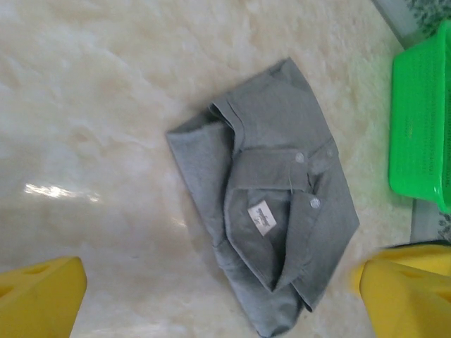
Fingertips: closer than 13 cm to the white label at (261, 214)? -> Nope
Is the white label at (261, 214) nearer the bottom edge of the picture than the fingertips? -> Nope
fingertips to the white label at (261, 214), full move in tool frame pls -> 4.1 cm right, 10.3 cm down, 18.2 cm forward
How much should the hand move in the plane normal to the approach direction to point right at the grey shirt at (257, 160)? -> 3.4 cm right, 4.0 cm down
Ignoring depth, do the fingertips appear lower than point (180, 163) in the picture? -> Yep
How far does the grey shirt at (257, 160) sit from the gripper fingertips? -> roughly 19.2 cm
